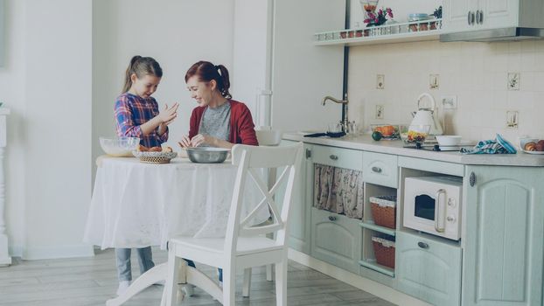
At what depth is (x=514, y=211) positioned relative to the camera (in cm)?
365

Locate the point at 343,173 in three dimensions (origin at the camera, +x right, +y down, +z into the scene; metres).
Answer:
(0.42, 0.12, 4.63)

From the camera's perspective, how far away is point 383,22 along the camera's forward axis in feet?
16.1

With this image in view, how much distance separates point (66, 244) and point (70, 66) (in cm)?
115

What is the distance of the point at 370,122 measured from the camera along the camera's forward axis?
5301mm

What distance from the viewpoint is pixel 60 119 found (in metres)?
5.00

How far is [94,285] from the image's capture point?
14.4ft

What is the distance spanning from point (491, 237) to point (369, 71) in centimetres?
195

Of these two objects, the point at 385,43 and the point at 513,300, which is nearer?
the point at 513,300

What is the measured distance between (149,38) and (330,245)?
6.57 ft

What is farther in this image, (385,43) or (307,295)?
(385,43)

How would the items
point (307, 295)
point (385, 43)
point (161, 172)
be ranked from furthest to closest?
1. point (385, 43)
2. point (307, 295)
3. point (161, 172)

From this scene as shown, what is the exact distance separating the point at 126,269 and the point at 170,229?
0.72 metres

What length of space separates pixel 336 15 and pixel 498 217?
2.30 metres

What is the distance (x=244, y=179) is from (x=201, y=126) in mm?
1231

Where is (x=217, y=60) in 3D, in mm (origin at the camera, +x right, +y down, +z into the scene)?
(-405, -684, 5770)

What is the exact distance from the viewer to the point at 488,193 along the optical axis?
3664mm

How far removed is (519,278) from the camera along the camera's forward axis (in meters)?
3.68

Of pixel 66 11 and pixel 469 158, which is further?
pixel 66 11

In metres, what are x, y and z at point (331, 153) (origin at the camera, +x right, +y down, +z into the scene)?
(0.36, 0.00, 4.70)

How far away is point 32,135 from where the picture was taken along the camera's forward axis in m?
4.96

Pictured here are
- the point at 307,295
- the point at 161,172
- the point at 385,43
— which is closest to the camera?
the point at 161,172

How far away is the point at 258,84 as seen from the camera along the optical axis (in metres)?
5.38
